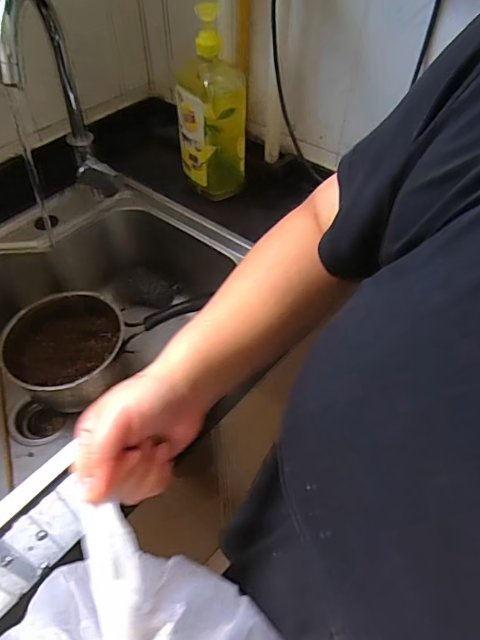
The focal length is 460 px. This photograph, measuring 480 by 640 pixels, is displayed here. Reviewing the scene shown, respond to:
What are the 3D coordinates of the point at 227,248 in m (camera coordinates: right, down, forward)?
(-0.020, -0.113, 0.728)

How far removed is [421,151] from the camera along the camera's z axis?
0.23 meters

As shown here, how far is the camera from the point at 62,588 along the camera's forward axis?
0.962ft

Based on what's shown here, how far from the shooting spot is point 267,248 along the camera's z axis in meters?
0.39

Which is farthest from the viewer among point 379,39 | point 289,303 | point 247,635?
point 379,39

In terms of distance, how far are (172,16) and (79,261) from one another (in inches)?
17.91

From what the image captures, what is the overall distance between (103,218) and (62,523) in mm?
524

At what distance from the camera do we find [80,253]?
0.80 meters

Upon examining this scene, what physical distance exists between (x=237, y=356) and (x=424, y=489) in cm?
18.8

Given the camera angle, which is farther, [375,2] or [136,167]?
[136,167]

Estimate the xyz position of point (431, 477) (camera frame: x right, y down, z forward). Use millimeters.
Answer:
(75, 62, 181)

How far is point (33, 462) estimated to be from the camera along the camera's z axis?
0.69m

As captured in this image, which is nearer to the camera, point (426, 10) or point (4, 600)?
point (4, 600)

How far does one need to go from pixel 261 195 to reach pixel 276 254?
46.2 centimetres

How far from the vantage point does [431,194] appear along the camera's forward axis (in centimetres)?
22.0

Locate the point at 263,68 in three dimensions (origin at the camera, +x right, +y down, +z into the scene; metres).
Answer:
(0.037, -0.404, 0.745)

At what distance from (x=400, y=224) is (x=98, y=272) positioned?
0.71 m

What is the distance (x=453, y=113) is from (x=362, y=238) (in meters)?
0.09

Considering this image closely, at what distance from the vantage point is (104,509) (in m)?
0.28

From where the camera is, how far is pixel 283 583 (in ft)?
1.00

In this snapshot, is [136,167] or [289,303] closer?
[289,303]

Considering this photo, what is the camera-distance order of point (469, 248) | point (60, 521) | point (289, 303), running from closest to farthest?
point (469, 248)
point (289, 303)
point (60, 521)

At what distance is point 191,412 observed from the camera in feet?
1.08
